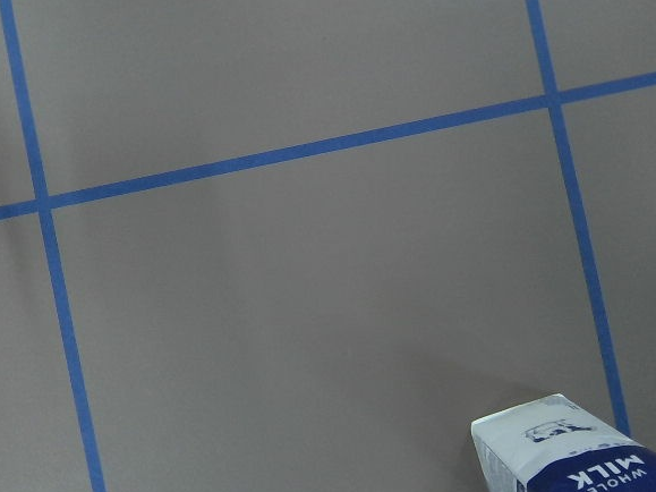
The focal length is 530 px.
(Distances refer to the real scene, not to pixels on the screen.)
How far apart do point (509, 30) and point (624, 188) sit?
0.499 ft

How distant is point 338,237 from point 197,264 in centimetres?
11.0

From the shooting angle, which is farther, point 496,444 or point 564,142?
point 564,142

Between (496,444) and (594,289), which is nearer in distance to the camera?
(496,444)

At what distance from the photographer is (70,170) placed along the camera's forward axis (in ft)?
1.33

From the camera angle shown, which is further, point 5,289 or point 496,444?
point 5,289

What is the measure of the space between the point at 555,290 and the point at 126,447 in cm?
35.1

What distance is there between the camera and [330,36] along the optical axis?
41.3 centimetres

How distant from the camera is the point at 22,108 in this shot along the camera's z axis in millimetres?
408

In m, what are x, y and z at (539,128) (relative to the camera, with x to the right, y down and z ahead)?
(0.164, -0.091, 0.412)

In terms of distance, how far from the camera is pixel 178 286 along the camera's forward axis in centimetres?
40.4

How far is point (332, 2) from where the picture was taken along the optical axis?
0.41 meters

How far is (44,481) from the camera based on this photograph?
397mm

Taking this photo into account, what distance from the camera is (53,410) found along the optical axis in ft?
1.31

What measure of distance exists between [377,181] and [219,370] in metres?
0.19

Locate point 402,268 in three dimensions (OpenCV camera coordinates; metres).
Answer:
(0.058, 0.017, 0.407)

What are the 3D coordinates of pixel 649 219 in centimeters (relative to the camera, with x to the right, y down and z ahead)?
(24.9, -2.0, 41.0)

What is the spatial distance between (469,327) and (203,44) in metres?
0.30

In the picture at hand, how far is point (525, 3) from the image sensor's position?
416 millimetres

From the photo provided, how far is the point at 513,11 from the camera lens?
415 millimetres

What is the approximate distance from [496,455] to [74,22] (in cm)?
44.4
